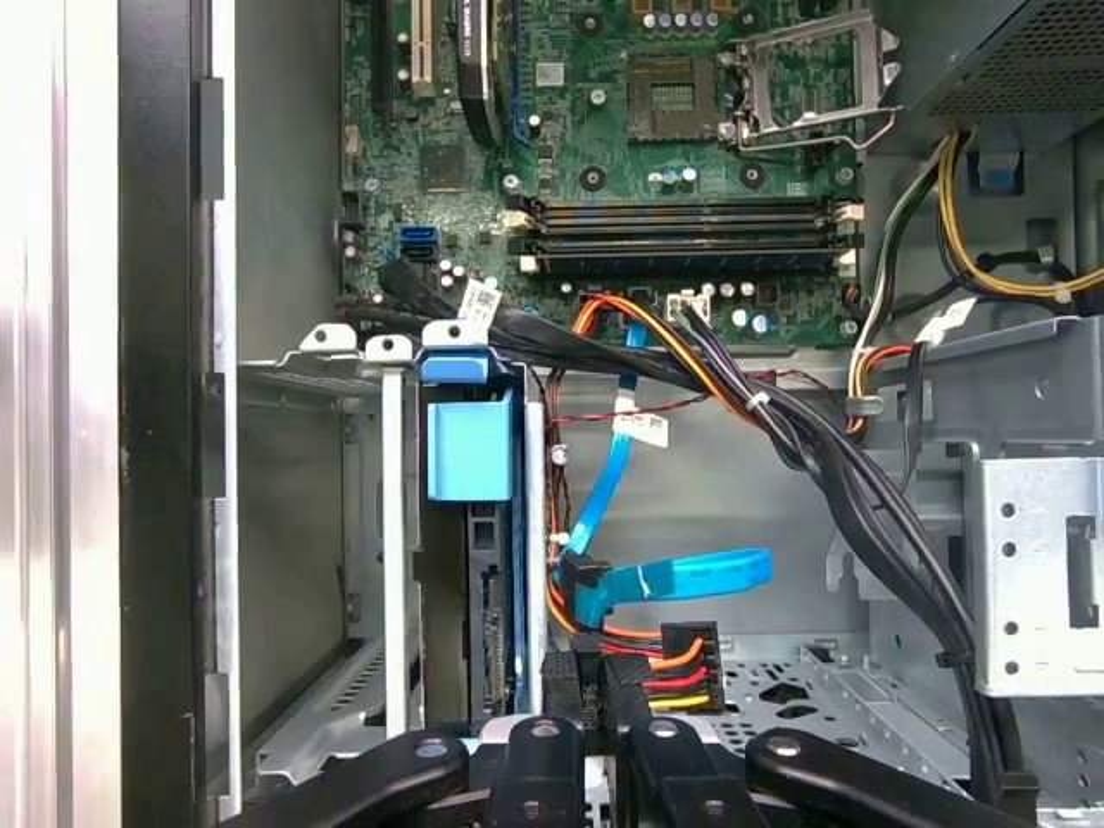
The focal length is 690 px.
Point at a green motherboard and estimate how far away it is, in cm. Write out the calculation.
Pixel: (608, 171)
Edge pixels: (344, 173), (858, 173)
Apparent size = 858 - 344 = 514 px
True size ~ 24.1 cm
Distance = focal length * true size / apparent size = 690 * 24.1 / 514 = 32.4 cm
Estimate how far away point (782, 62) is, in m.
0.32
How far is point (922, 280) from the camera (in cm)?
32.5
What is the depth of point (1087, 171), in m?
0.32
